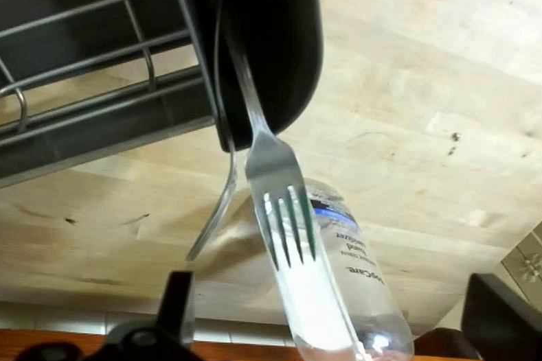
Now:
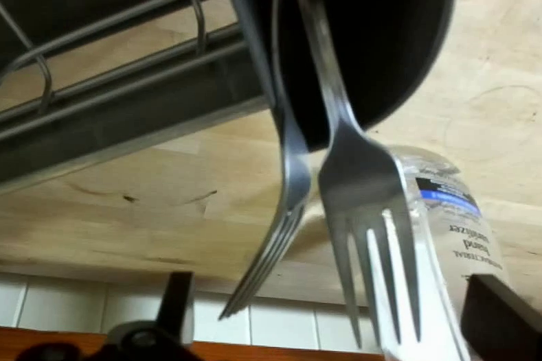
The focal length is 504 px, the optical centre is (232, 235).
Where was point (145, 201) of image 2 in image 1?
[85, 223]
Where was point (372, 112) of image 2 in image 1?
[275, 126]
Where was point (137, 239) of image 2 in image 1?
[73, 259]
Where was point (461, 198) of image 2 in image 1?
[344, 215]
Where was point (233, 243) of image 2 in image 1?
[161, 264]
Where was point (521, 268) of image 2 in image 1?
[397, 284]
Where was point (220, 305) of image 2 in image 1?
hidden
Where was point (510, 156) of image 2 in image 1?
[379, 188]
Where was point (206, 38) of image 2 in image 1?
[156, 80]
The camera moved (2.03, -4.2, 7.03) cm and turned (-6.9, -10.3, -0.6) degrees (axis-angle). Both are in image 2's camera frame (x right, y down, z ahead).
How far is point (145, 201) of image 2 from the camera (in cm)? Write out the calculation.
In image 1: (85, 223)
Lens distortion: small
Without the rotation = (85, 223) rotated by (6.9, 10.3, 0.6) degrees = (179, 162)
Shift in y = 162 − 201 = -39 px
Pixels from centre = 162 − 235 = -73 px
Depth = (focal length × move down − pixels from centre × move ahead) / shift = (504 × (-4.2) − (-73) × 7.03) / (-39) = (-2116.8 − (-513.19)) / (-39) = -1603.61 / (-39) = 41.1 cm
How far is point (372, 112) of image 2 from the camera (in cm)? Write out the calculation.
In image 1: (275, 126)
Lens distortion: small
Without the rotation = (275, 126) rotated by (6.9, 10.3, 0.6) degrees = (374, 56)
Shift in y = 56 − 112 = -56 px
Pixels from centre = 56 − 235 = -179 px
Depth = (focal length × move down − pixels from centre × move ahead) / shift = (504 × (-4.2) − (-179) × 7.03) / (-56) = (-2116.8 − (-1258.37)) / (-56) = -858.43 / (-56) = 15.3 cm
